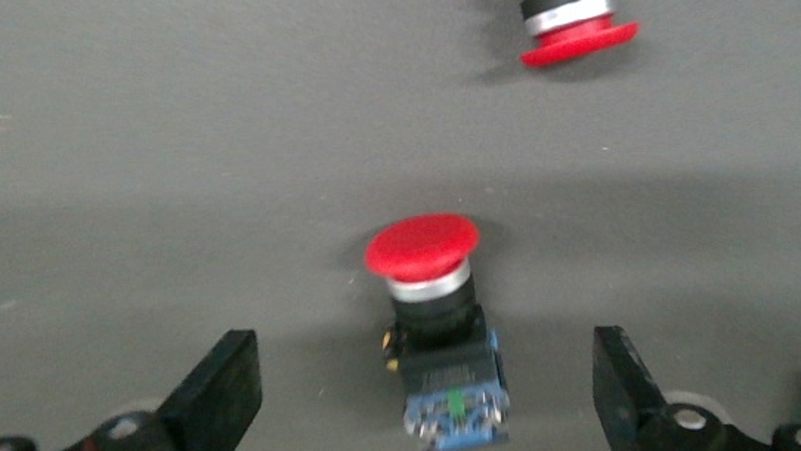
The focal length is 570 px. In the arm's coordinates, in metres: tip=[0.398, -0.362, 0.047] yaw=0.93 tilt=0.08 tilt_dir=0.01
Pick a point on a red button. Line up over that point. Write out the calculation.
Red button: pixel (432, 308)
Going straight down, the gripper lands at: (429, 324)
Gap right in the picture ≈ 0.001 m
Gap up in the picture ≈ 0.006 m
Picture right, in the arm's axes = (cos(yaw), sin(yaw)) = (cos(0.93), sin(0.93)) = (0.598, 0.802)
Picture up, in the arm's axes = (-sin(yaw), cos(yaw)) = (-0.802, 0.598)
Move = gap right × picture right + gap up × picture up = 0.001 × (0.598, 0.802) + 0.006 × (-0.802, 0.598) = (-0.004, 0.004) m
Goal = tip + move = (0.398, -0.362) + (-0.004, 0.004) = (0.394, -0.358) m
Length of the move = √((-0.004)² + 0.004²) = 0.006 m
Lined up already (within 0.02 m)? 0.006 < 0.02, so yes
